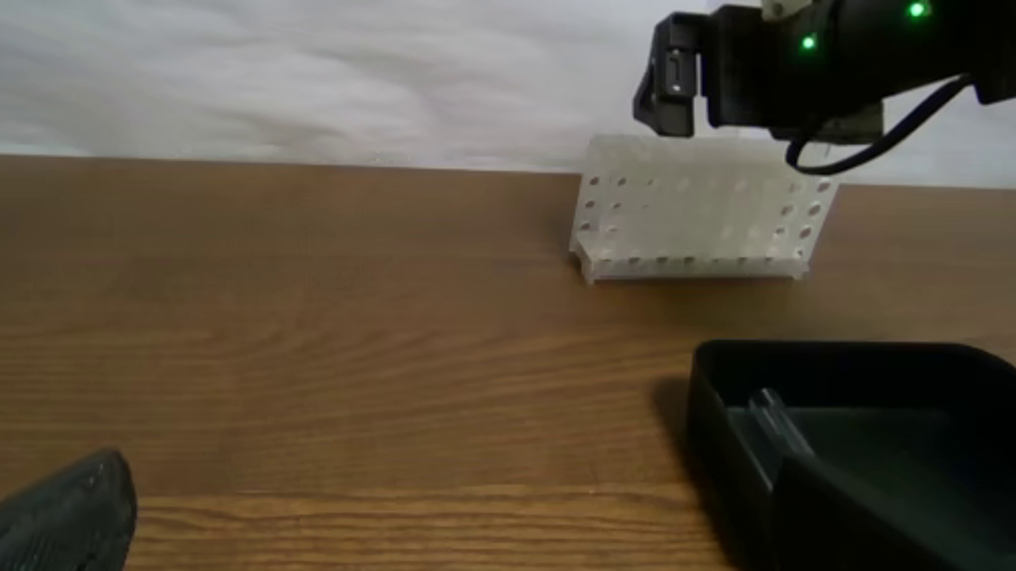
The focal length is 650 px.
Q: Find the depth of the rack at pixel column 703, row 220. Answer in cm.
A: 47 cm.
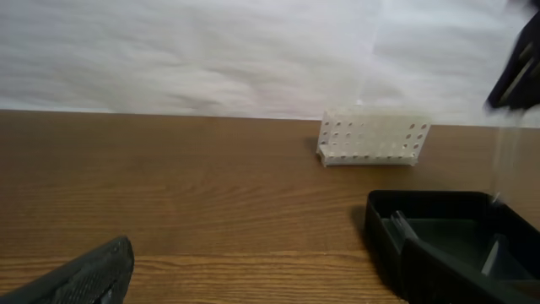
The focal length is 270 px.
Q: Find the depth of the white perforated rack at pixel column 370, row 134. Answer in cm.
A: 46 cm.
